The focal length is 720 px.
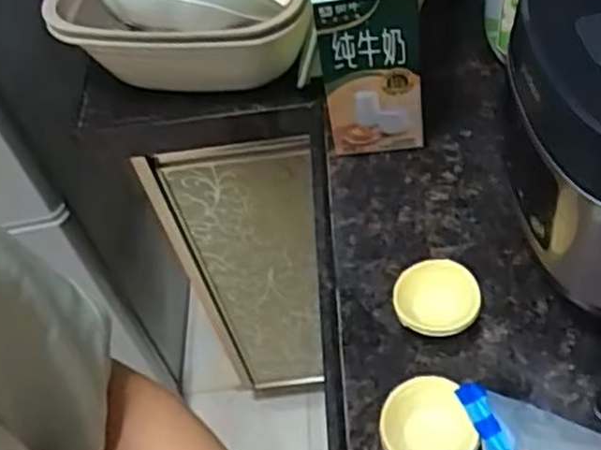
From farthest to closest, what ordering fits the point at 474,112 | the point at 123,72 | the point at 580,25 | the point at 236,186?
1. the point at 236,186
2. the point at 123,72
3. the point at 474,112
4. the point at 580,25

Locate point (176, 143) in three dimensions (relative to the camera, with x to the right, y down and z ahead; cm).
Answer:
(-13.5, -9.2, 81.6)

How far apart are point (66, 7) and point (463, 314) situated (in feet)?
1.668

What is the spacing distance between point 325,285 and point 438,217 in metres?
0.123

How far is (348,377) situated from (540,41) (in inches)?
11.78

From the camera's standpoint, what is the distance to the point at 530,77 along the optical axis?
0.462m

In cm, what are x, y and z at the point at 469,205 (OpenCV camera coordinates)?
(15.7, -1.8, 66.0)

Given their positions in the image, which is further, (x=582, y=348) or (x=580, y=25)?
(x=582, y=348)

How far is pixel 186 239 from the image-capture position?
38.13 inches

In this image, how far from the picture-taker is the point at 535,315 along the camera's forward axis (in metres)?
0.591

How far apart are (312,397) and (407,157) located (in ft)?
2.513

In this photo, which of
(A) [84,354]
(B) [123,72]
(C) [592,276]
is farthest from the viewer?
(B) [123,72]

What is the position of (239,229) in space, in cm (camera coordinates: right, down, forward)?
(-7.7, 0.4, 96.5)

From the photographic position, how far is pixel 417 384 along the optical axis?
1.798 ft

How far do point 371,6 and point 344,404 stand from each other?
318 mm

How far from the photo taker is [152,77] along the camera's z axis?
30.76 inches

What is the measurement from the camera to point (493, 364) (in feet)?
1.885

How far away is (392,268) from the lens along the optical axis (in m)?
0.635

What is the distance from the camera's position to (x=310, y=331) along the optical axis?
1.178 metres

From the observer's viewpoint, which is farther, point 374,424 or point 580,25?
point 374,424

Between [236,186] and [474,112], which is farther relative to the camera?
[236,186]

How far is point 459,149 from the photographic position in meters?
0.696

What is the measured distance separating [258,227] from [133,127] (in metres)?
0.233
